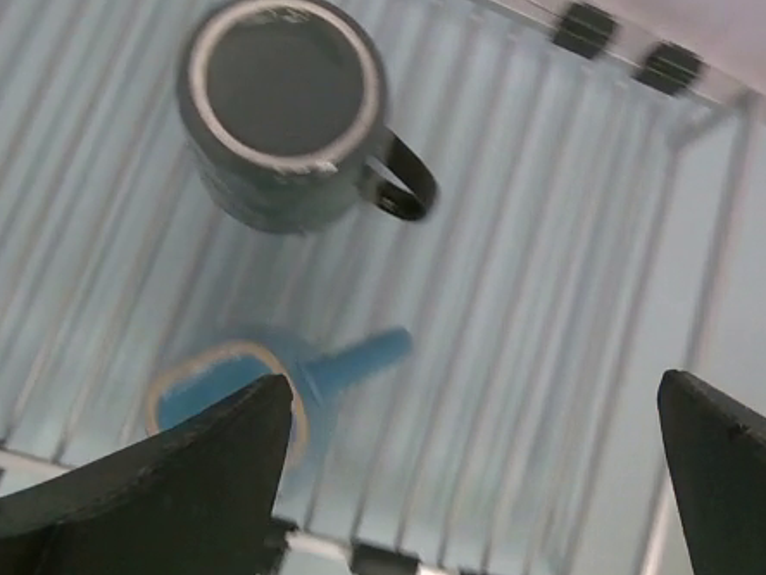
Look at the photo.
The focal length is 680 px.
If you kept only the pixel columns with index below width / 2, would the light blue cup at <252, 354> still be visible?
yes
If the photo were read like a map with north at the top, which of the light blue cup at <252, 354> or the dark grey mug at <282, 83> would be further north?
the dark grey mug
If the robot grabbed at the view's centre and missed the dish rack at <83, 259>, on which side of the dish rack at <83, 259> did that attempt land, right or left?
right
